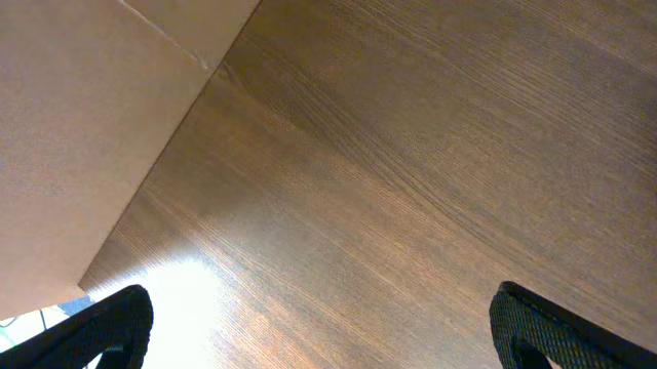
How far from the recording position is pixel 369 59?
44.3 cm

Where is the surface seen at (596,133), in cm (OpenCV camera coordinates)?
(31.7, -6.1, 39.0)

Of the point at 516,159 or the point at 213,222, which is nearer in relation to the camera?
the point at 516,159

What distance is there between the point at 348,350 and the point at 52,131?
407 millimetres

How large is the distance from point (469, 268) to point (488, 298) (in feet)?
0.14

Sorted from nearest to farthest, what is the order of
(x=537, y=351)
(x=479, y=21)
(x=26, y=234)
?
1. (x=537, y=351)
2. (x=26, y=234)
3. (x=479, y=21)

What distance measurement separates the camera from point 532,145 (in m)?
0.40

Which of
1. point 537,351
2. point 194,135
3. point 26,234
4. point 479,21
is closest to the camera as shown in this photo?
point 537,351

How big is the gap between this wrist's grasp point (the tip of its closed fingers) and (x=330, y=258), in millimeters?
341

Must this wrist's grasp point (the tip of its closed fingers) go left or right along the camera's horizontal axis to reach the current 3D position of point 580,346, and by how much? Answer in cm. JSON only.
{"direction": "right", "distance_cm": 5.0}

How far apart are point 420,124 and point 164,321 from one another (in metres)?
0.44

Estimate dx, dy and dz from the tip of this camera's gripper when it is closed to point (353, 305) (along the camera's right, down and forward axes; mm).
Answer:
(32, 119, 327)

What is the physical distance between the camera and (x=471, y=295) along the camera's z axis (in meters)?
0.40

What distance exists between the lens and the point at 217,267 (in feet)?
1.50

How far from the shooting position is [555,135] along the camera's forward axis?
397 mm

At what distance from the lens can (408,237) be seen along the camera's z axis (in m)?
0.42

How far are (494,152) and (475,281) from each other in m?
0.16

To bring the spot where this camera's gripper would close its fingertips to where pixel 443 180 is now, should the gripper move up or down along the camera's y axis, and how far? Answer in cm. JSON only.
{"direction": "up", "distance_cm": 4.0}

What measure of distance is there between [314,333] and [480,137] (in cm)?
32.4

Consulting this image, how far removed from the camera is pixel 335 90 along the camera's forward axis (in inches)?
17.59

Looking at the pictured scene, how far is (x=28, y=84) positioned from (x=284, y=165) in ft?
0.88

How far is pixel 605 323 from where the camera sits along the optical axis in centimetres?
37.4

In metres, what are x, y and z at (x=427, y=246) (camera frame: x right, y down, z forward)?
(0.122, 0.075, 0.412)

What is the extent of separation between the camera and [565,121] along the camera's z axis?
39.6cm

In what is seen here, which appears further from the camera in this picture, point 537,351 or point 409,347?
point 409,347

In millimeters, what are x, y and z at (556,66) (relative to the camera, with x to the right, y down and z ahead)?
(279, -146, 403)
